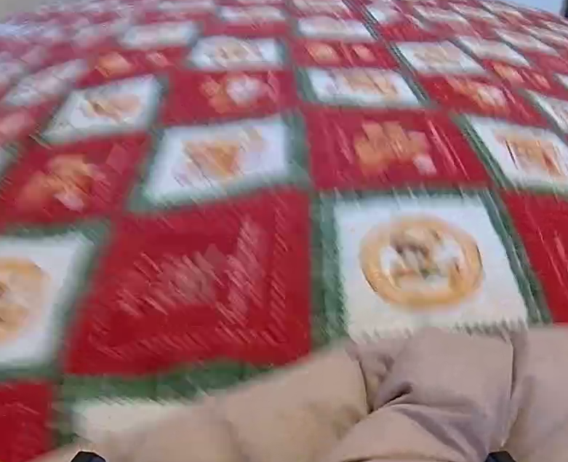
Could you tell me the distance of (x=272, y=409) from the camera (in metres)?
0.108

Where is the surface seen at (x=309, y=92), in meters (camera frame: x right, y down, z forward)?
(0.018, -0.102, 0.317)

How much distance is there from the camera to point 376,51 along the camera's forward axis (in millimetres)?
411

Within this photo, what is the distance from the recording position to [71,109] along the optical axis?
323 mm

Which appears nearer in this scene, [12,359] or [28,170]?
[12,359]

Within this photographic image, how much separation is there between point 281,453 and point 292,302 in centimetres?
7.1

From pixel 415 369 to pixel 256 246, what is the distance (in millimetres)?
99

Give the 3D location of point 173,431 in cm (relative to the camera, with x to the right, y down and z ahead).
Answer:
(-2.9, 5.1, 10.5)

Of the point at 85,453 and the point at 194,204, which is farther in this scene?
the point at 194,204

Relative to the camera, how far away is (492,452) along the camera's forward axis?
9.2cm

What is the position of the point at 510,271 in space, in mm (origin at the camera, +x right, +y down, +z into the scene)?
(96, 14, 173)

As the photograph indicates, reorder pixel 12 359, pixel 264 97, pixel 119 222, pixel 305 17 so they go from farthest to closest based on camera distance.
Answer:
pixel 305 17 → pixel 264 97 → pixel 119 222 → pixel 12 359

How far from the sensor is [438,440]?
0.089 metres

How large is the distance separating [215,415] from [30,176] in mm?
217

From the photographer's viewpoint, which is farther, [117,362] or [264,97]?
[264,97]

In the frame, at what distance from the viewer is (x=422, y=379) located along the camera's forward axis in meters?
0.102

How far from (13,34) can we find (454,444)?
91.7cm

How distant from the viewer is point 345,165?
0.234m

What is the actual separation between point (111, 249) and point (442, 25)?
21.63 inches

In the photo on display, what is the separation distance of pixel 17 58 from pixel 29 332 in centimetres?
50.8

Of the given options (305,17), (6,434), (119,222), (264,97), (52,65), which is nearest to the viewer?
(6,434)

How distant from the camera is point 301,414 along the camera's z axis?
10.7cm

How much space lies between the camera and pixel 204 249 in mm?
192
